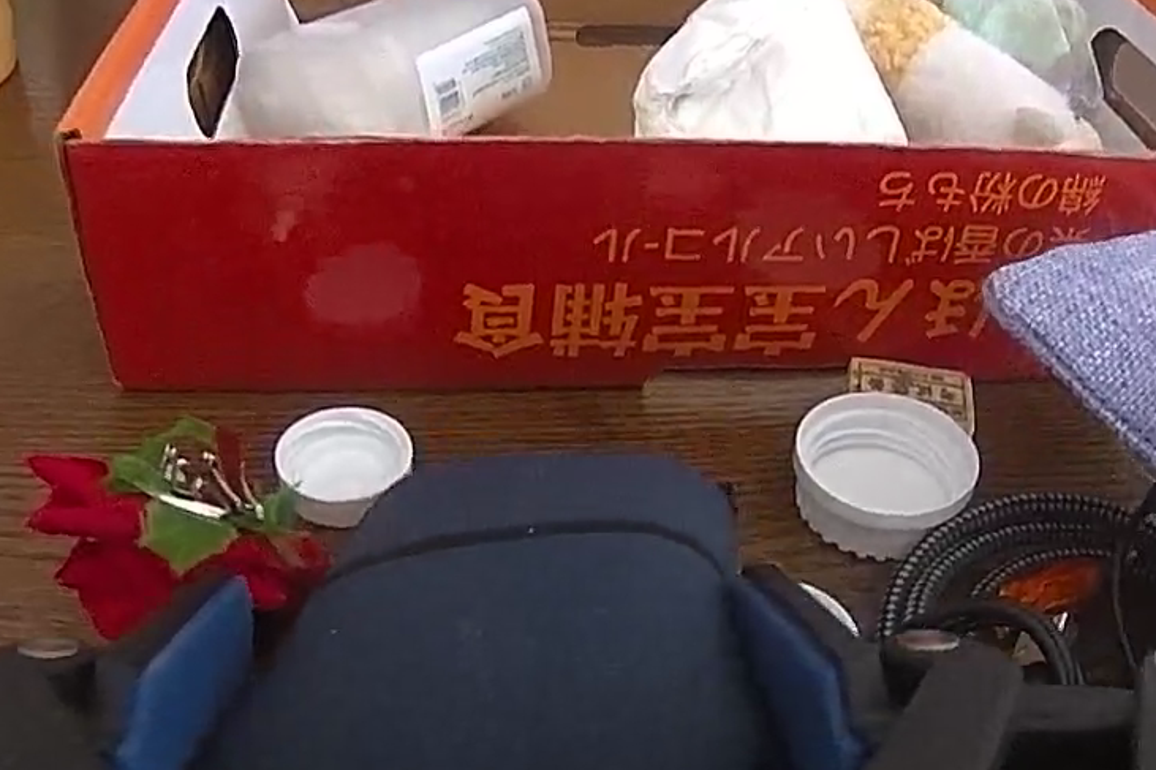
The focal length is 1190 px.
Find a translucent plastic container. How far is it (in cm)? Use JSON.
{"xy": [432, 59], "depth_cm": 34.4}
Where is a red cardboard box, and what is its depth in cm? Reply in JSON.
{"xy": [546, 245], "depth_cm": 26.0}
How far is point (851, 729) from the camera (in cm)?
9.5
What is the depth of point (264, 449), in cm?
27.1
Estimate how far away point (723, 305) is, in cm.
27.1
